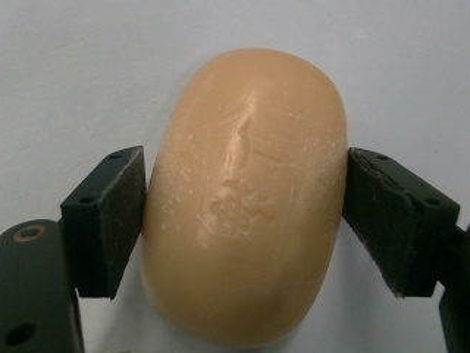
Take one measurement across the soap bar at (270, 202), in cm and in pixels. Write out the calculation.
True span ≈ 5.3 cm
Edges: (154, 173), (339, 220)
Span in pixels = sqrt((339 - 154)^2 + (220 - 173)^2) = 191 px
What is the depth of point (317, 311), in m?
0.108
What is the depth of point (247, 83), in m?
0.090
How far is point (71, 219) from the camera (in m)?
0.070
